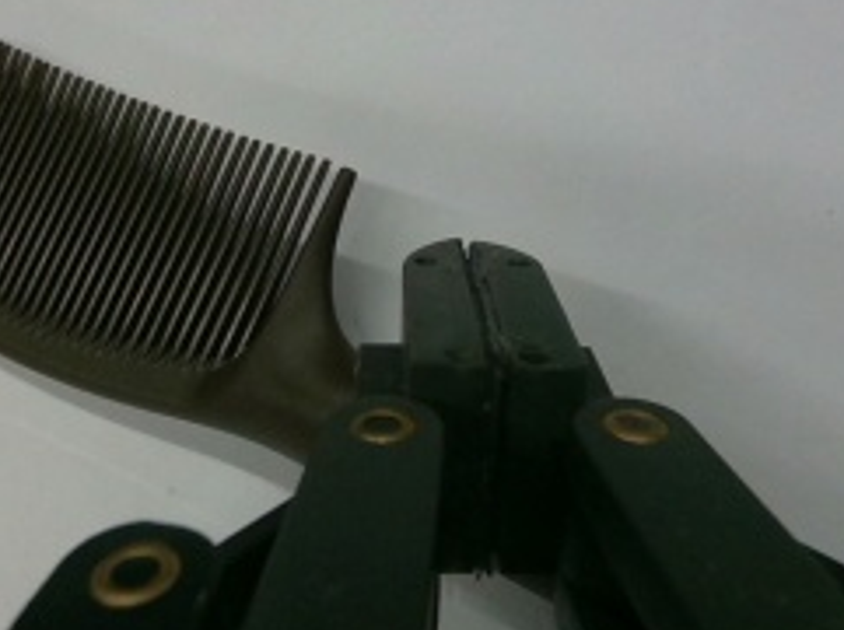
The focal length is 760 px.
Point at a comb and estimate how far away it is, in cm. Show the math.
Position in the image: (96, 229)
Opposite edges: (55, 377), (159, 110)
Span in pixels = √((159 − 55)² + (377 − 110)²) = 287 px
Actual span ≈ 5.1 cm
Depth = focal length × actual span / span in pixels = 760 × 5.1 / 287 = 13.5 cm
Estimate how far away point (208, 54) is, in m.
0.162
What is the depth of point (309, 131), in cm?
15.1
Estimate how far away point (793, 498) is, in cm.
11.4
